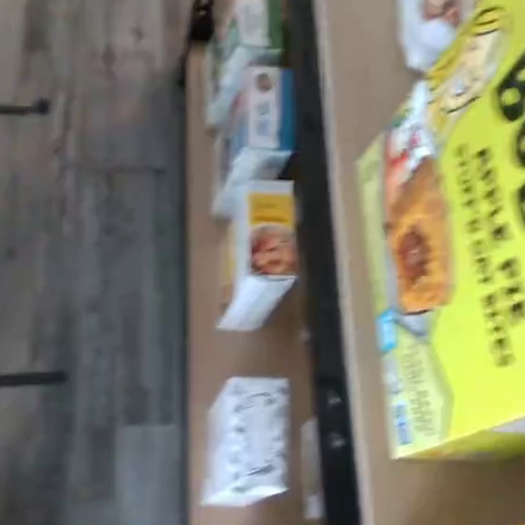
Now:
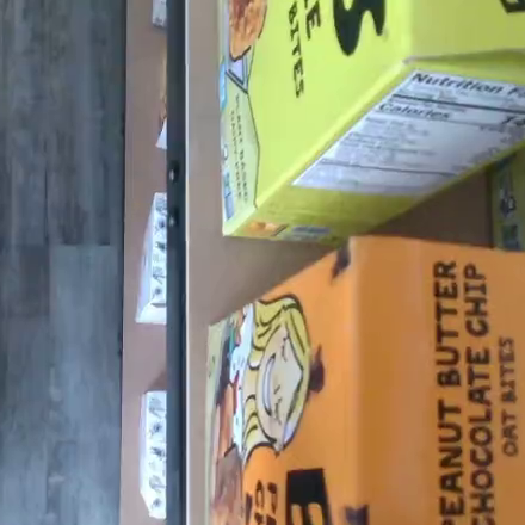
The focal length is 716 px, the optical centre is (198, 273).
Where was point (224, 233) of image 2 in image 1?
[394, 457]
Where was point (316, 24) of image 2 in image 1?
[524, 316]
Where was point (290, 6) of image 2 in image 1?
[487, 294]
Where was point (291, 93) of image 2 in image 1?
[491, 361]
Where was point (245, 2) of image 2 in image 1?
[419, 273]
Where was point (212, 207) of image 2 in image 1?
[382, 432]
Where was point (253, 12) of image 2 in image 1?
[433, 284]
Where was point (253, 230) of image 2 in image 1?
[425, 455]
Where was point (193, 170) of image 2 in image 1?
[361, 398]
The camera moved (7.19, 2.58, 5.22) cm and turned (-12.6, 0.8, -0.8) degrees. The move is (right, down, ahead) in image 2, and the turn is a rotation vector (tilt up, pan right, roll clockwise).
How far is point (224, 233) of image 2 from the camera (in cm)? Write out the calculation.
Same point in image 1: (394, 457)
Lens distortion: small
Without the rotation = (394, 457) rotated by (12.6, -0.8, 0.8) degrees = (376, 298)
Parallax in x = 376 - 224 = 152 px
Pixels from centre = 376 - 198 = 178 px
Depth = (focal length * move right - pixels from centre * move ahead) / parallax = (716 * 7.19 - 178 * 5.22) / 152 = (5148.04 - 929.16) / 152 = 4218.88 / 152 = 27.8 cm
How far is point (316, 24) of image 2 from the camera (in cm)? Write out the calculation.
Same point in image 1: (524, 316)
Lens distortion: small
Without the rotation = (524, 316) rotated by (12.6, -0.8, 0.8) degrees = (516, 162)
Parallax in x = 516 - 316 = 200 px
Pixels from centre = 516 - 198 = 318 px
Depth = (focal length * move right - pixels from centre * move ahead) / parallax = (716 * 7.19 - 318 * 5.22) / 200 = (5148.04 - 1659.96) / 200 = 3488.08 / 200 = 17.4 cm
